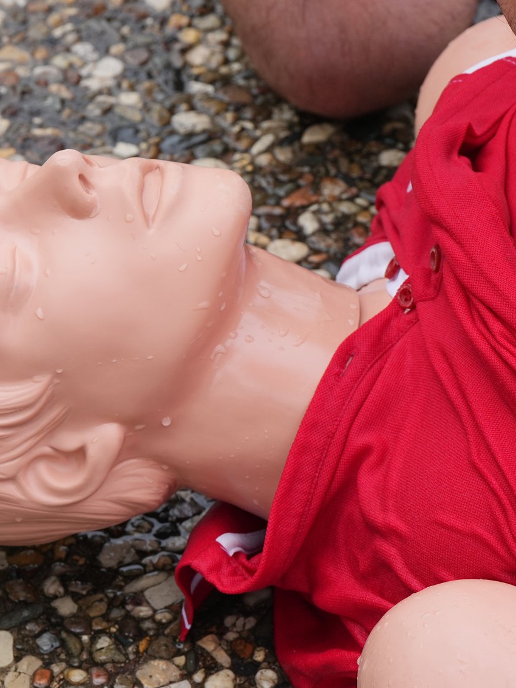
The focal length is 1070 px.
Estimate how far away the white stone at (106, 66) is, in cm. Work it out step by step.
Endpoints: (83, 69), (123, 69)
Real size: about 10.0 cm
Apparent size = 123 - 83 = 40 px
Distance from the camera = focal length * real size / apparent size = 1070 * 10.0 / 40 = 267.5 cm
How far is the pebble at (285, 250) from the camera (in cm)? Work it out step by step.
Endpoints: (268, 244), (307, 255)
Real size: about 9.1 cm
Apparent size = sqrt((307 - 268)^2 + (255 - 244)^2) = 41 px
Distance from the camera = focal length * real size / apparent size = 1070 * 9.1 / 41 = 237.5 cm
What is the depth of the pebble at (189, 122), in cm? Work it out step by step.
Endpoints: (171, 124), (211, 119)
Real size: about 9.8 cm
Apparent size = sqrt((211 - 171)^2 + (124 - 119)^2) = 40 px
Distance from the camera = focal length * real size / apparent size = 1070 * 9.8 / 40 = 262.1 cm
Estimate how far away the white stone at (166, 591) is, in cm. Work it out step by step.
Endpoints: (147, 603), (178, 586)
Real size: about 6.2 cm
Apparent size = sqrt((178 - 147)^2 + (603 - 586)^2) = 35 px
Distance from the camera = focal length * real size / apparent size = 1070 * 6.2 / 35 = 189.5 cm
